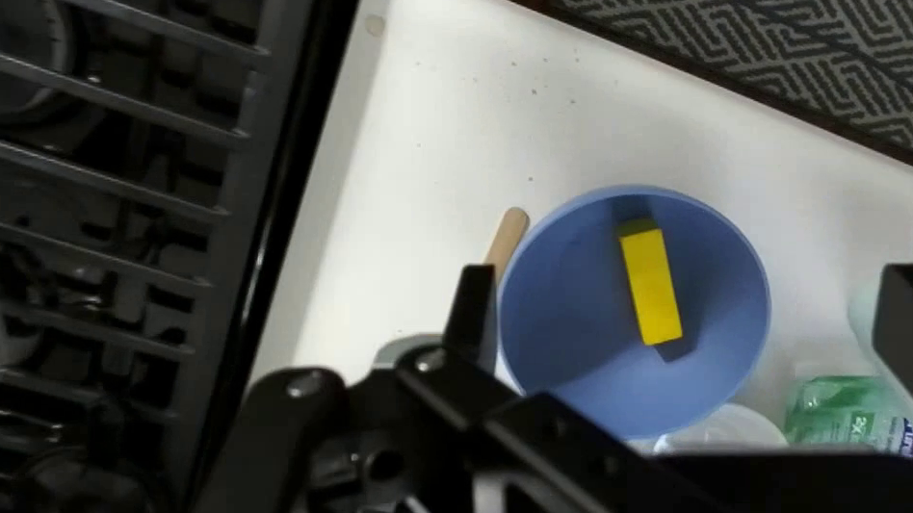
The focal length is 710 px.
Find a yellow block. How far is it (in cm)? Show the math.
Position in the image: (650, 281)
Endpoints: (636, 220), (664, 343)
Size in the image = √((664 - 636)² + (343 - 220)²) = 126 px
Actual size ≈ 8.6 cm
Depth = focal length × actual size / size in the image = 710 × 8.6 / 126 = 48.5 cm
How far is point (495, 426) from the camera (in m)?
0.091
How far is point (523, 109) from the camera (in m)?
0.460
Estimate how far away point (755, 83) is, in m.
1.378
